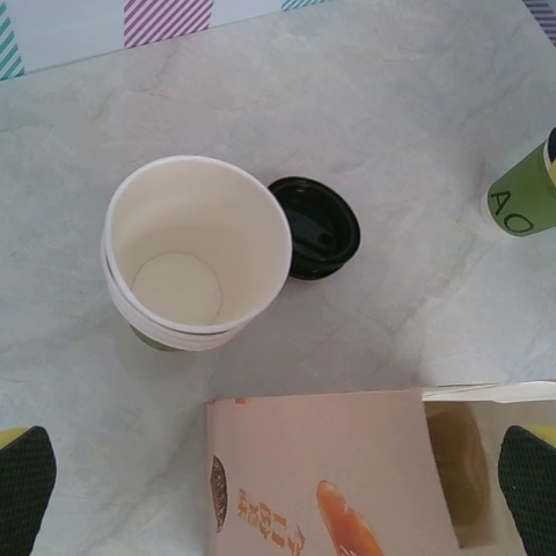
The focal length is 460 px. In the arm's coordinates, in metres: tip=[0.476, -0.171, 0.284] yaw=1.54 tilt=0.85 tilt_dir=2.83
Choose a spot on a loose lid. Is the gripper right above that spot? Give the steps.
Loose lid: at (319, 226)
Where the gripper would land: (165, 447)
Offset right in the image ≈ 0.116 m
Offset up in the image ≈ 0.179 m
Image right, in the arm's axes = (cos(yaw), sin(yaw)) = (cos(1.54), sin(1.54)) = (0.031, 1.000)
Image up, in the arm's axes = (-sin(yaw), cos(yaw)) = (-1.000, 0.031)
Move = offset right × image right + offset up × image up = 0.116 × (0.031, 1.000) + 0.179 × (-1.000, 0.031) = (-0.175, 0.122) m
Goal = tip + move = (0.476, -0.171) + (-0.175, 0.122) = (0.301, -0.049) m
Length of the move = √((-0.175)² + 0.122²) = 0.213 m
Lined up (within 0.02 m)? 0.213 ≥ 0.02, so no
